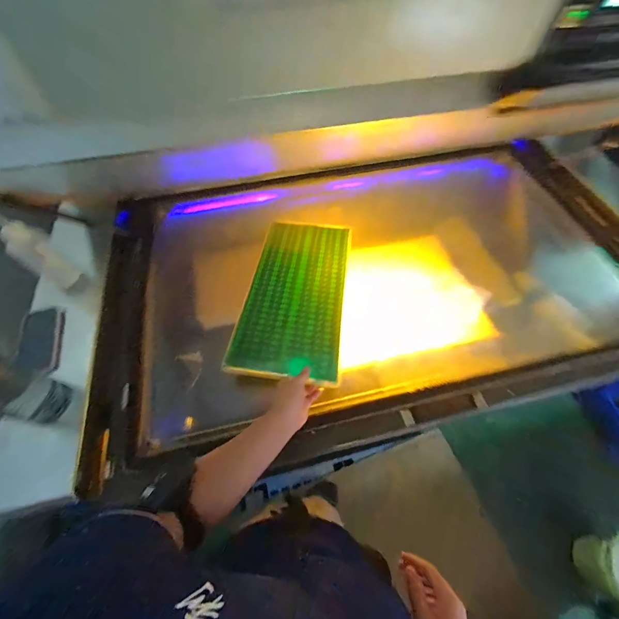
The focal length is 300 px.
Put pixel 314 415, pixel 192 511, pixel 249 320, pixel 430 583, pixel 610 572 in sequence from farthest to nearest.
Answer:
1. pixel 610 572
2. pixel 249 320
3. pixel 314 415
4. pixel 430 583
5. pixel 192 511

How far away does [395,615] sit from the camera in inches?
16.16

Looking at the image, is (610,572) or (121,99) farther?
(610,572)

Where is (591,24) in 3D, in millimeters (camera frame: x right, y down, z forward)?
(636, -643, 680)

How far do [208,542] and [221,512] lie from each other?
3.5cm

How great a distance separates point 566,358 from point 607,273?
49.9cm

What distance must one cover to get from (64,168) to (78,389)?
44.5 cm

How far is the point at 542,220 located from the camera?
3.522ft

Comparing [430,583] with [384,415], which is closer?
[430,583]

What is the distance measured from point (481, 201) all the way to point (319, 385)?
1.01 metres

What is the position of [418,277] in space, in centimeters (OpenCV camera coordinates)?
(39.5, -11.7, 109.4)

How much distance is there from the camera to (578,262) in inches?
39.99

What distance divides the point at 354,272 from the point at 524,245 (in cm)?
64.9

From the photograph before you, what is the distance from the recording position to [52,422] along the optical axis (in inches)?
22.35

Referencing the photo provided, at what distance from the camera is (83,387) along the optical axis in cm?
60.5

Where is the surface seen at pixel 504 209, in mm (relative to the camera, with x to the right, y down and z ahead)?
(732, -375, 1132)

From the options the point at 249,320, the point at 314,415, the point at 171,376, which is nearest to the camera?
the point at 314,415

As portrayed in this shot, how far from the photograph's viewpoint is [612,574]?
1102mm

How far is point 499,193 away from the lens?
1.12 meters

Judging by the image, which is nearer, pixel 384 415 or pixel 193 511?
pixel 193 511

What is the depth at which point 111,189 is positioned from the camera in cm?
73.6

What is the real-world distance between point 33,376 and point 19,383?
0.078 ft

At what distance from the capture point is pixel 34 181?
57.6cm
